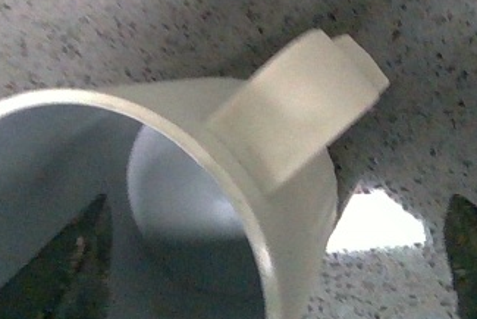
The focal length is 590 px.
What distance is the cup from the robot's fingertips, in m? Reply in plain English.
The fingertips are 0.012 m from the cup.

